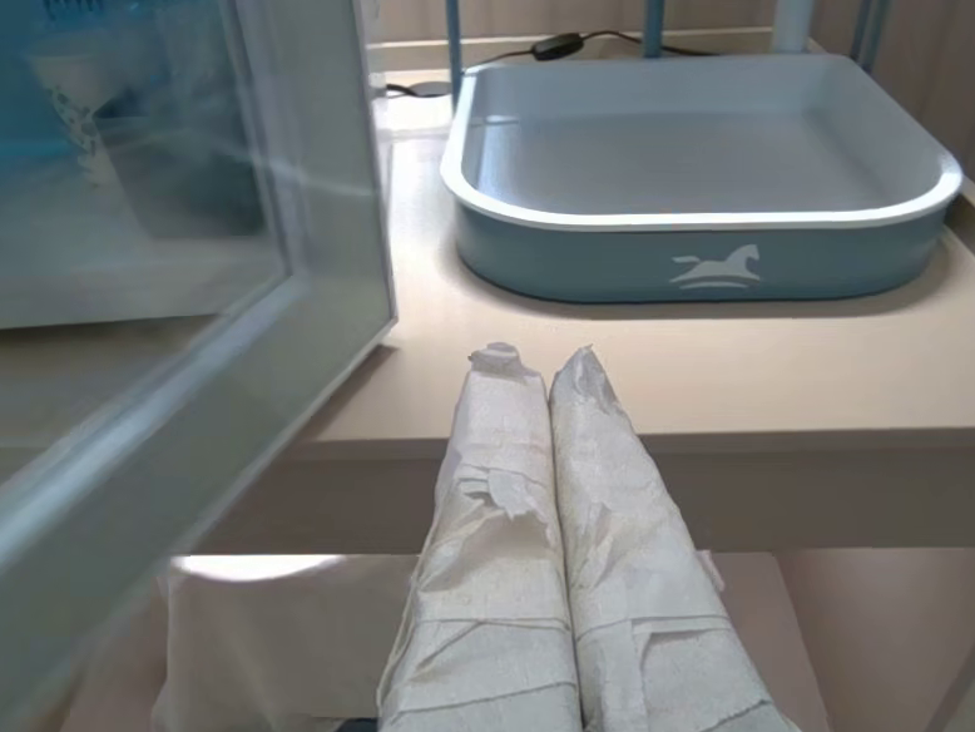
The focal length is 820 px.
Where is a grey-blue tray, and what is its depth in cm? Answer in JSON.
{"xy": [697, 172], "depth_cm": 68.5}
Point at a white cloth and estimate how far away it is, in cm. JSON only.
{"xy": [258, 661], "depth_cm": 75.0}
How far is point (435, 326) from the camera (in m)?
0.521
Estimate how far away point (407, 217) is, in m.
0.630
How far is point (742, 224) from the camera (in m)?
0.492
